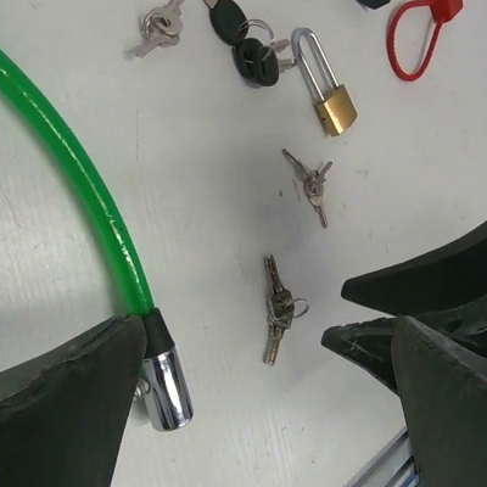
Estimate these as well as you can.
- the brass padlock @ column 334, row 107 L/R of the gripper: right
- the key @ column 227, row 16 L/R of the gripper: left
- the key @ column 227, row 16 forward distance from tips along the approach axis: 19.6 centimeters
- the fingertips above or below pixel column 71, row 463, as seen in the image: above
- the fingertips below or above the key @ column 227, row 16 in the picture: below
